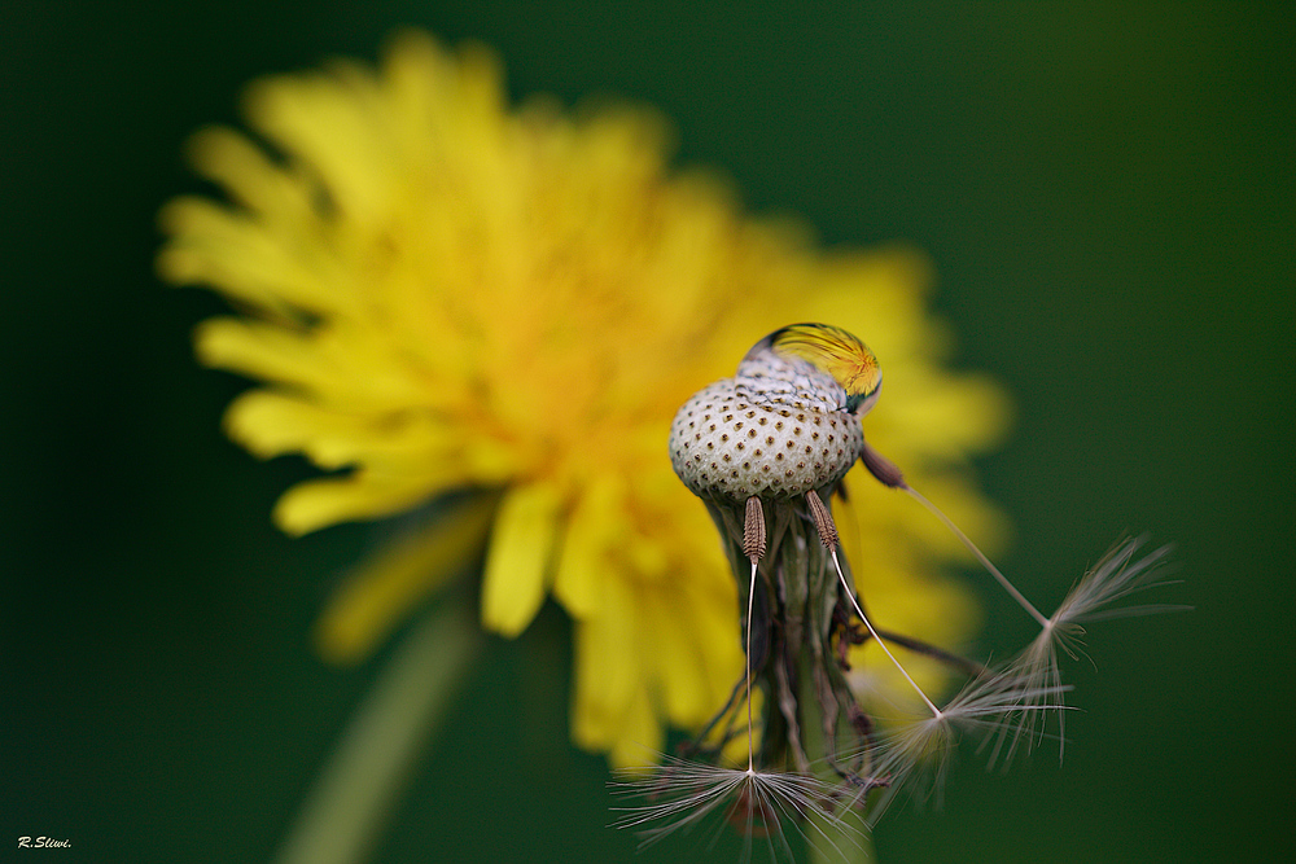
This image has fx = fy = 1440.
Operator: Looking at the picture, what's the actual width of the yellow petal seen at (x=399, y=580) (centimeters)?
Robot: That'd be about 0.3 cm.
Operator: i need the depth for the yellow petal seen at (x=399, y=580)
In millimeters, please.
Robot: Somewhere near 73 mm.
